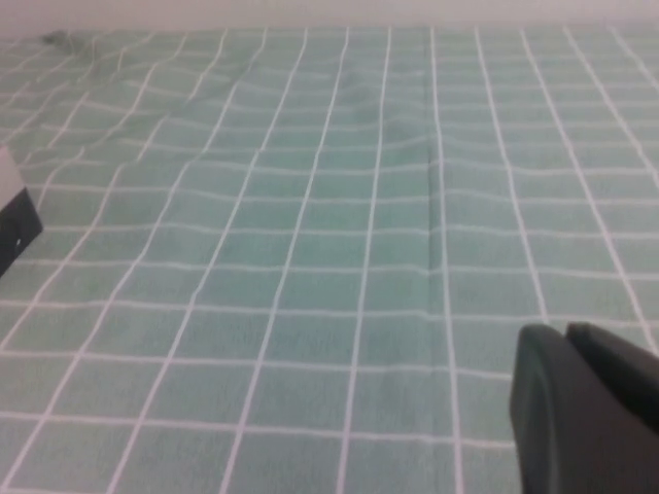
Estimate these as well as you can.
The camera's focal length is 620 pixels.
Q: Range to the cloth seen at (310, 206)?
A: The depth is 42.1 cm.
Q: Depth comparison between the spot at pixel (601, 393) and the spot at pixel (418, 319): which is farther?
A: That's the spot at pixel (418, 319).
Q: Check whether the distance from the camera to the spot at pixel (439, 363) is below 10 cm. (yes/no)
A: No.
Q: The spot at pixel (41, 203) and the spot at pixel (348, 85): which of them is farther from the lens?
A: The spot at pixel (348, 85) lies farther out.
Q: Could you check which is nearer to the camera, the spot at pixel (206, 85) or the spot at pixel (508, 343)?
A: That would be the spot at pixel (508, 343).
